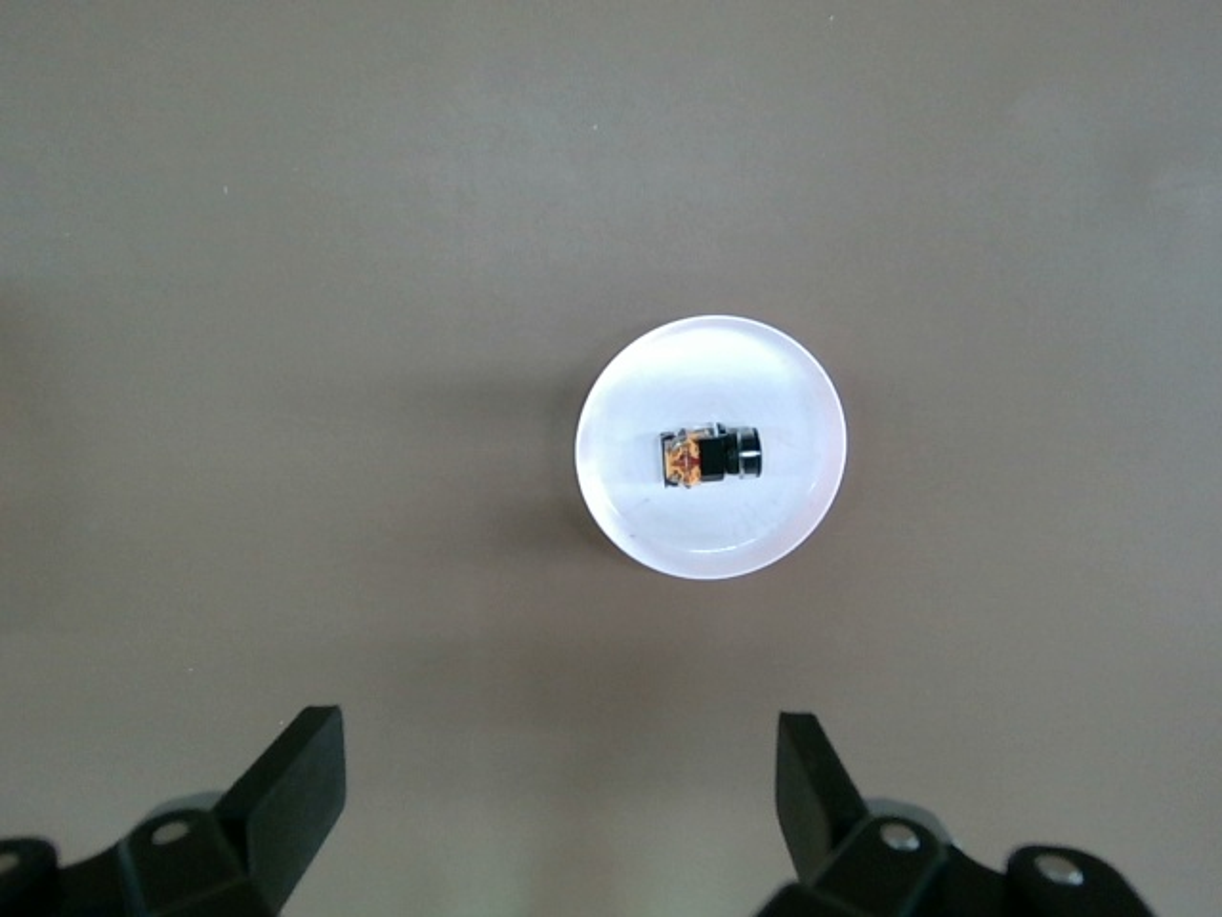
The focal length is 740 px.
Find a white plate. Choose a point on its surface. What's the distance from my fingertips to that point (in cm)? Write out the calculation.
Where the fingertips would meet: at (567, 730), depth ~ 16.4 cm
White plate: at (728, 371), depth ~ 50.7 cm
Forward = object depth - fingertip depth = 50.7 - 16.4 = 34.3 cm
Right of the fingertips ~ 8.8 cm
Down from the fingertips ~ -12.1 cm
Distance = sqrt(forward**2 + right**2 + down**2) = sqrt(34.3**2 + 8.8**2 + (-12.1)**2) = 37.4 cm
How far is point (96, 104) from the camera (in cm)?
46.0
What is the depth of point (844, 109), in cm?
47.0
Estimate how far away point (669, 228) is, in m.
0.49
